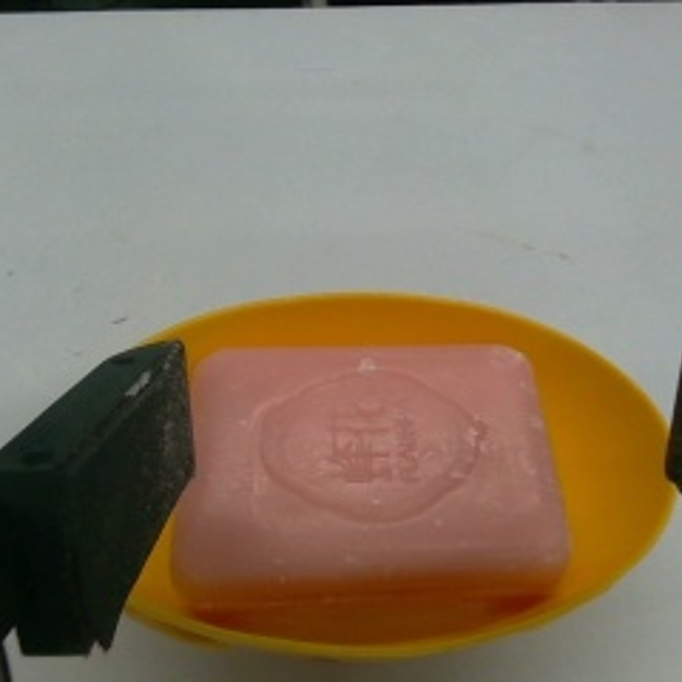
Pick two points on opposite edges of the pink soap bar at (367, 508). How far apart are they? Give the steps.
Real size ≈ 5.2 cm
Opposite edges: (361, 348), (371, 601)
Size in pixels = √((371 - 361)² + (601 - 348)²) = 253 px
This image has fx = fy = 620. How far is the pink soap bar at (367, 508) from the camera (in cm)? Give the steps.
Depth = focal length × real size / size in pixels = 620 × 5.2 / 253 = 12.7 cm
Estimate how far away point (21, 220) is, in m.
0.222
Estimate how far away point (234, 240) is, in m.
0.225
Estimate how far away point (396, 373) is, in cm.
13.4
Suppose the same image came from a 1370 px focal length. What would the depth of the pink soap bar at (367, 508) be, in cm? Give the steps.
Depth = focal length × real size / size in pixels = 1370 × 5.2 / 253 = 28.2 cm
